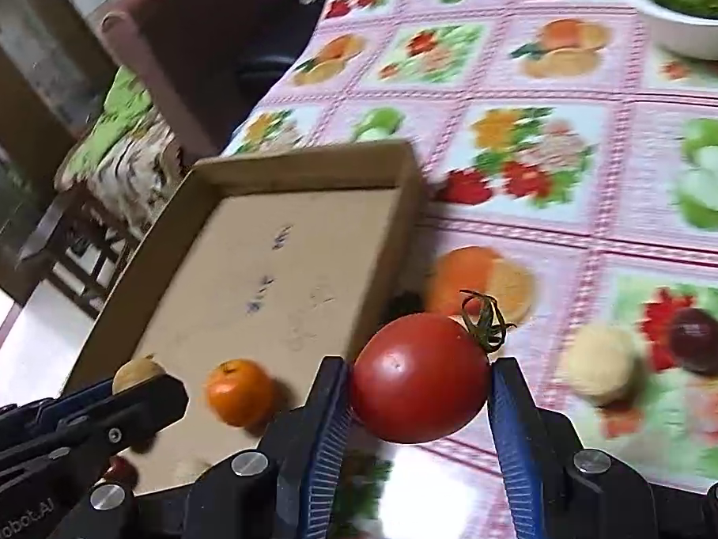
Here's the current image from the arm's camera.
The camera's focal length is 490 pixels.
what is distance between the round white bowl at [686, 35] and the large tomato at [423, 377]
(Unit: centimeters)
approx. 29.1 cm
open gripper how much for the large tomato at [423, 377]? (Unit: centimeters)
approx. 3.4 cm
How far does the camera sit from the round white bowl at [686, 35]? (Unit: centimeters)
approx. 26.5 cm
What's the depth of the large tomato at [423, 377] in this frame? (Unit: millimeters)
approx. 108 mm
